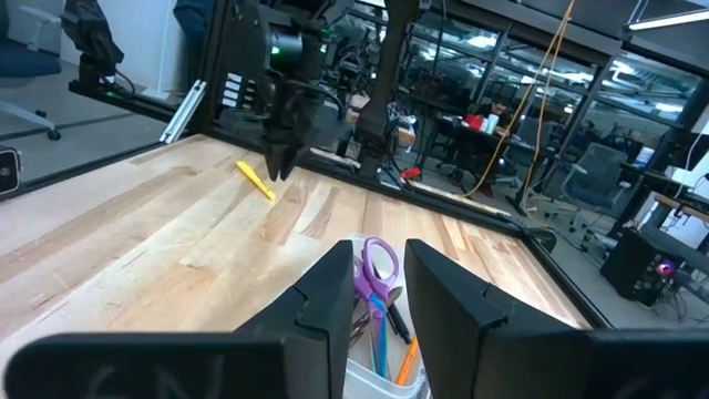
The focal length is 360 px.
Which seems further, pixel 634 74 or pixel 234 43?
pixel 634 74

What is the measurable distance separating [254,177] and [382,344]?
15.25 inches

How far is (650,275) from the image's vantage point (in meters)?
2.716

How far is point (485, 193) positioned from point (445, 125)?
96.7 cm

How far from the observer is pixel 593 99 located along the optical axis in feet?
13.462

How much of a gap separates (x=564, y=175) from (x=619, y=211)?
0.643 metres

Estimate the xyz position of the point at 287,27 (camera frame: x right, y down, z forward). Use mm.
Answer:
(-71, -185, 389)

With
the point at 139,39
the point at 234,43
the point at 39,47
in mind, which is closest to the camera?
the point at 234,43

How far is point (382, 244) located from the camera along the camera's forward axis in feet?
1.423

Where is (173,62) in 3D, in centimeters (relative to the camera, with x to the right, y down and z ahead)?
(-177.9, -133.7, 353.4)

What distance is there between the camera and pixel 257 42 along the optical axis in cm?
36.6

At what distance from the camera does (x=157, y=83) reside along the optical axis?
11.532ft

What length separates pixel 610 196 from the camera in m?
3.575

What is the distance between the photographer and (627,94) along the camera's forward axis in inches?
158.83

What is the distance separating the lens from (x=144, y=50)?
342.9cm

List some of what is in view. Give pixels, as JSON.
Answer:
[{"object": "small purple-handled scissors", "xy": [377, 273]}]

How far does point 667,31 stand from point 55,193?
5453 millimetres

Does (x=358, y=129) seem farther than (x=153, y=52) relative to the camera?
No
